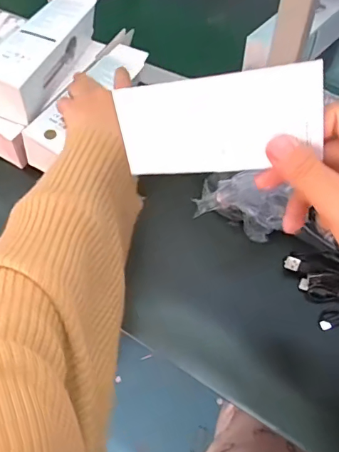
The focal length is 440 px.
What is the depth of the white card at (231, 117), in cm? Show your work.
Endpoints: (122, 138), (324, 109)
Physical size ≈ 12.2 cm
Apparent size = sqrt((324 - 122)^2 + (138 - 109)^2) = 204 px
Distance from the camera = focal length * physical size / apparent size = 440 * 12.2 / 204 = 26.3 cm
